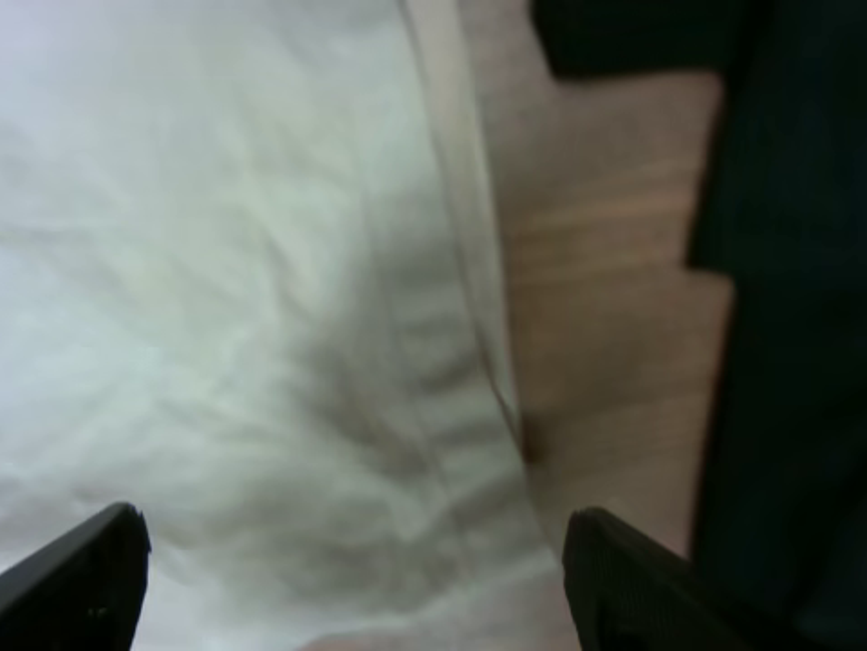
how far do my fingers have to go to hit the black garment at column 815, row 539, each way
A rough figure will do. Tell me briefly. 16 cm to the right, 8 cm down and 8 cm forward.
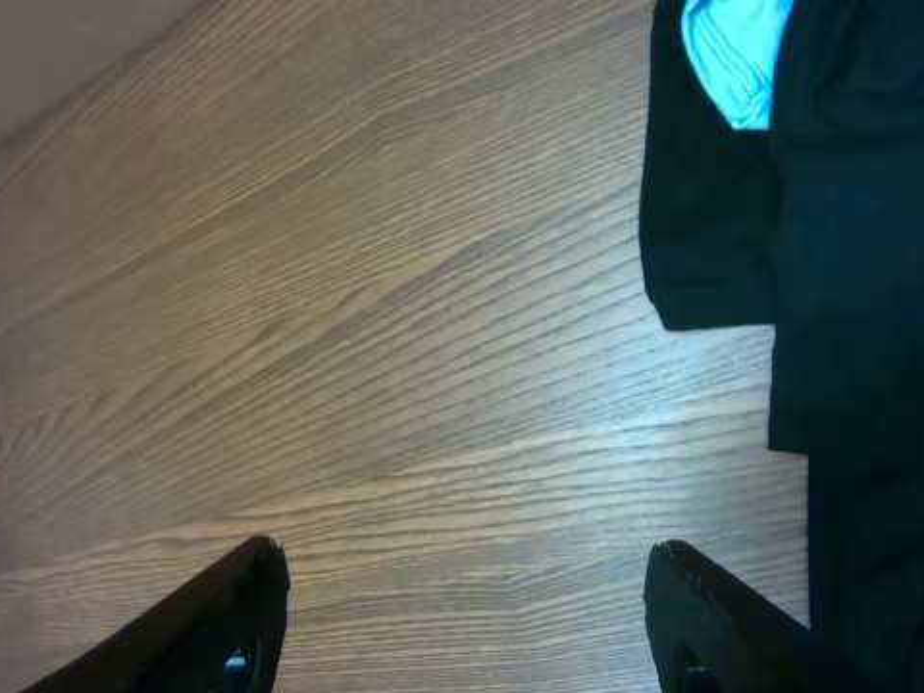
how far do my fingers have to go to hit the black garment at column 921, row 233, each way
A rough figure will do. Tell me briefly. 19 cm to the right, 1 cm up and 19 cm forward.
